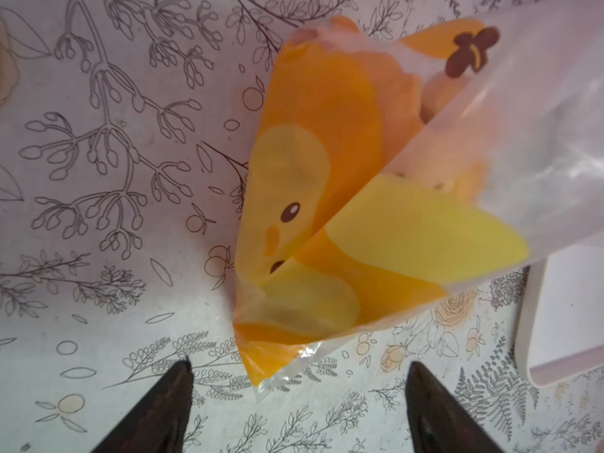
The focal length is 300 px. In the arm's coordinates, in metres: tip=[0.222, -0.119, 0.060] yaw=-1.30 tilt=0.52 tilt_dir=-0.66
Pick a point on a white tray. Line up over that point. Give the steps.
White tray: at (601, 295)
Going straight down, the gripper lands at: (254, 298)
Gap right in the picture ~ 0.322 m
Gap up in the picture ~ -0.060 m
Picture right, in the arm's axes = (cos(yaw), sin(yaw)) = (cos(-1.30), sin(-1.30)) = (0.267, -0.964)
Picture up, in the arm's axes = (-sin(yaw), cos(yaw)) = (0.964, 0.267)
Move = gap right * picture right + gap up * picture up = 0.322 * (0.267, -0.964) + (-0.060) * (0.964, 0.267) = (0.028, -0.326) m
Goal = tip + move = (0.222, -0.119) + (0.028, -0.326) = (0.250, -0.445) m
Length of the move = sqrt(0.028**2 + (-0.326)**2) = 0.327 m
Already lined up (within 0.02 m)? 0.327 >= 0.02, so no
